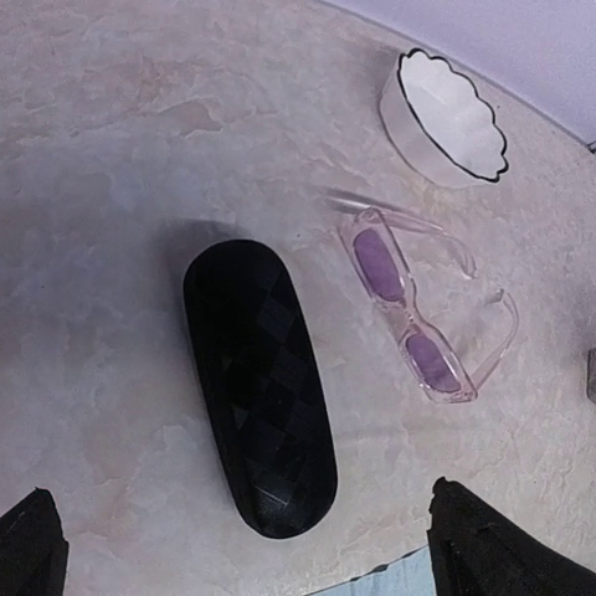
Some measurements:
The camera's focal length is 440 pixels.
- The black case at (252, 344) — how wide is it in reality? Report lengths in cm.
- 6.1 centimeters
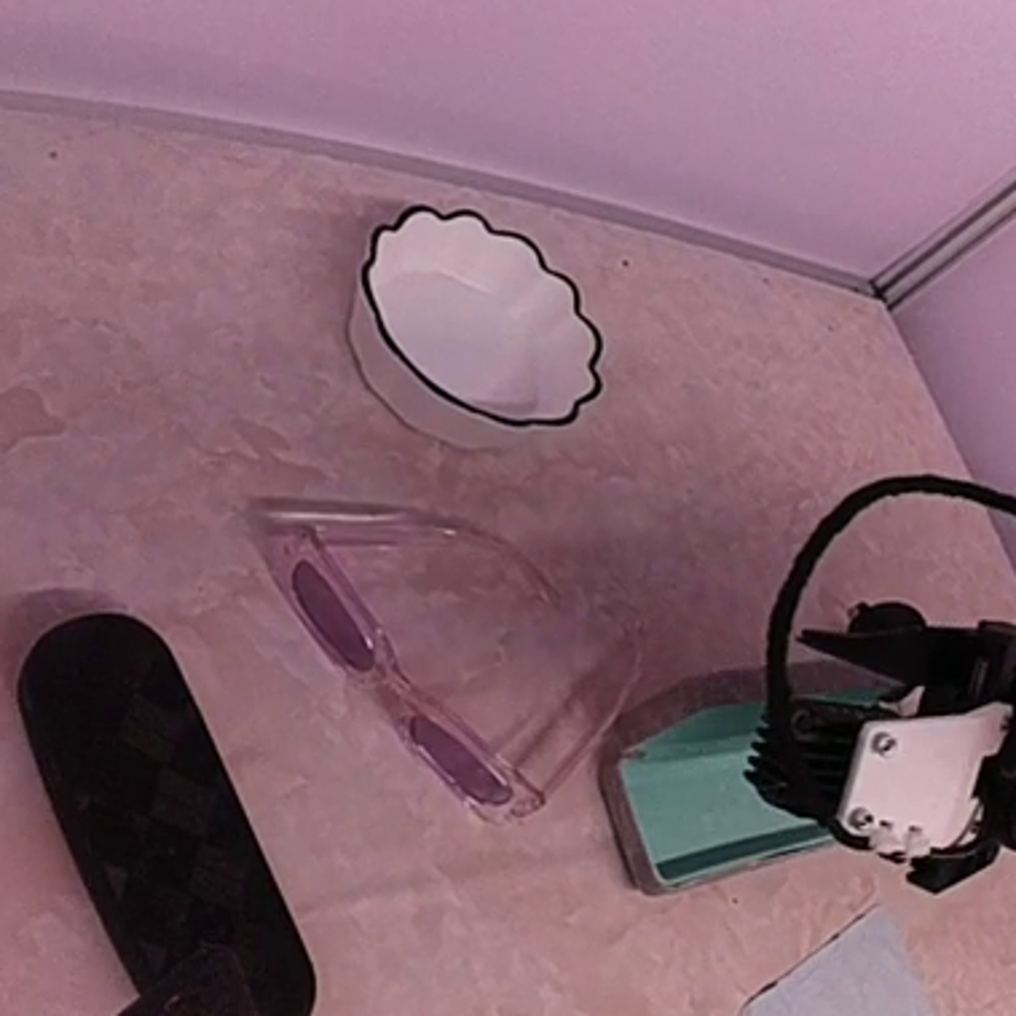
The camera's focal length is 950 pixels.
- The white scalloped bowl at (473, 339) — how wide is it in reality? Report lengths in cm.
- 13.7 centimeters
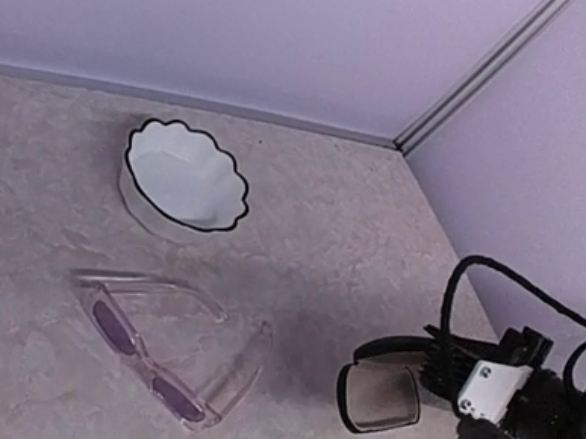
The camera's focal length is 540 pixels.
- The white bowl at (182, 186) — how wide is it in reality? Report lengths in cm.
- 13.9 centimeters
